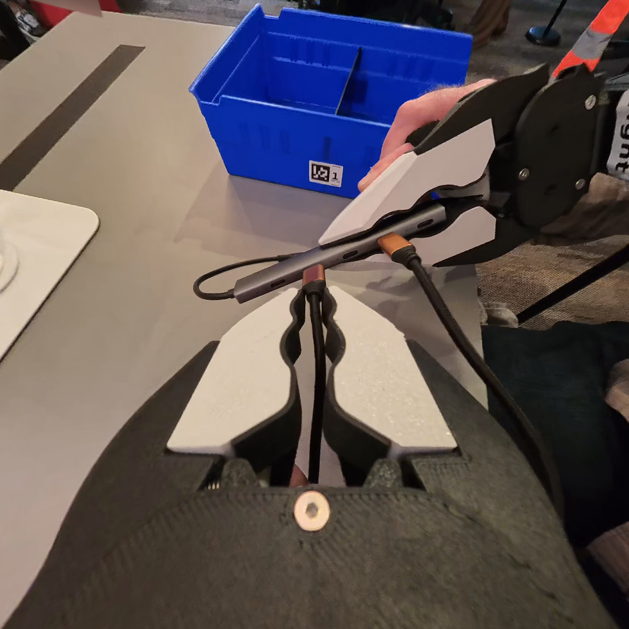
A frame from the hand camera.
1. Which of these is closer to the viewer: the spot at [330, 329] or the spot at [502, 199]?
The spot at [330, 329].
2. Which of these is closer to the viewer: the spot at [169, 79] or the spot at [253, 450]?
The spot at [253, 450].
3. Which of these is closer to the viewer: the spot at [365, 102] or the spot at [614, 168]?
The spot at [614, 168].
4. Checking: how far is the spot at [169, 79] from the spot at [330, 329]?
Approx. 59.5 centimeters.
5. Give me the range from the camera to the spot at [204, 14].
Approx. 210.7 centimeters.
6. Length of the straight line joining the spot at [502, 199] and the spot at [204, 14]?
Approx. 304.9 centimeters.
